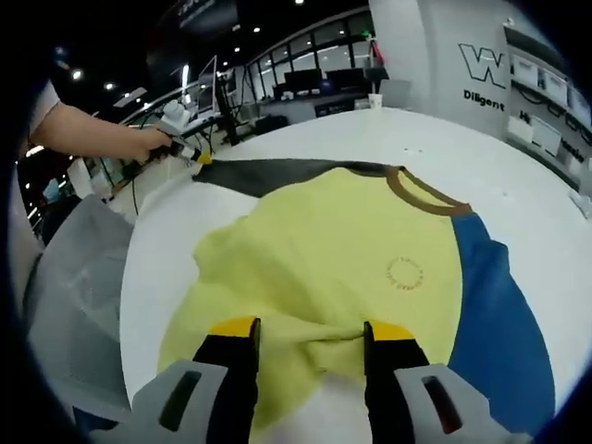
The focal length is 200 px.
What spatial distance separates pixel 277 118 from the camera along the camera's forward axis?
2328 mm

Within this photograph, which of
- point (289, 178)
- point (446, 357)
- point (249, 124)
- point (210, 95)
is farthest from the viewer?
point (249, 124)

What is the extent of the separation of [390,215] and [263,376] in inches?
7.81

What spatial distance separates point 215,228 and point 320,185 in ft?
0.53

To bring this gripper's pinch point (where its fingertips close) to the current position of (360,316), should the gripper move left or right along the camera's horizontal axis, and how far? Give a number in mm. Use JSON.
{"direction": "right", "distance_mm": 29}

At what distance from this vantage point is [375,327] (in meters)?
0.10

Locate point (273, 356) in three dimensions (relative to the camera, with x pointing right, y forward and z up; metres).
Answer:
(-0.022, 0.108, -0.082)

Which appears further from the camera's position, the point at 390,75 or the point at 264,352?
the point at 390,75

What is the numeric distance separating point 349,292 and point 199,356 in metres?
0.12

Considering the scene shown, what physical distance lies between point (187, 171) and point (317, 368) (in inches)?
24.74

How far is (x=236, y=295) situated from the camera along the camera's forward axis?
0.15 m

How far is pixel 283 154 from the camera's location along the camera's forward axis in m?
0.42

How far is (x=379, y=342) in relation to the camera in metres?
0.08

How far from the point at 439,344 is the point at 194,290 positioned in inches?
8.17

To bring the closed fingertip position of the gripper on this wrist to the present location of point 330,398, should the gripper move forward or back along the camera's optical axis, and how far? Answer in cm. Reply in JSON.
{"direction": "back", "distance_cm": 3.3}

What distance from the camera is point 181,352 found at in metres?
0.10

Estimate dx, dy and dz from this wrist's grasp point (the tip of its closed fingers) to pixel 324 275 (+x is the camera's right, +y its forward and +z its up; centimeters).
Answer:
(0.3, 3.8, 1.8)

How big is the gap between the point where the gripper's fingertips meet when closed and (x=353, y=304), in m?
0.03

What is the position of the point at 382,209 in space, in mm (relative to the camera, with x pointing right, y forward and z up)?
(89, 218, 26)

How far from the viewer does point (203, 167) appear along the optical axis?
1.559 ft

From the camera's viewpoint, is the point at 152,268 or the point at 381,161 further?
the point at 381,161

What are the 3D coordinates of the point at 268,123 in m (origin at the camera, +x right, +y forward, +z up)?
(-0.540, 2.417, 1.521)

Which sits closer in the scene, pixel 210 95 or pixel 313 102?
pixel 210 95

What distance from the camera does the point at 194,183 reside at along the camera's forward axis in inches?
16.34

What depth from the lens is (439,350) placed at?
9.7 centimetres

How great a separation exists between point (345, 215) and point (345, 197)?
0.115 ft

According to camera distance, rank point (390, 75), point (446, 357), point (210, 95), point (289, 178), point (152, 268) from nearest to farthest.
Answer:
point (446, 357) < point (152, 268) < point (289, 178) < point (210, 95) < point (390, 75)
